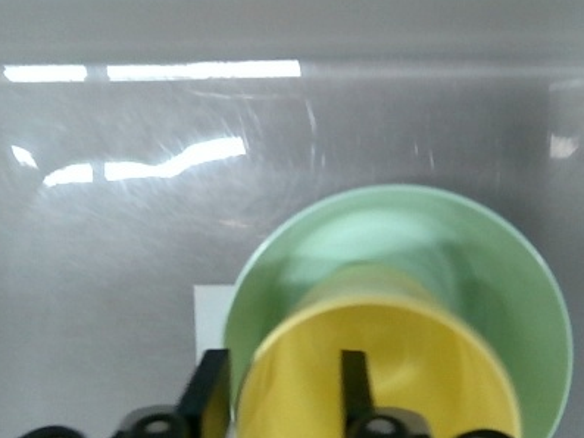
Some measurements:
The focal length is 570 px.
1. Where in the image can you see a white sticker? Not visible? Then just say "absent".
(x=209, y=316)
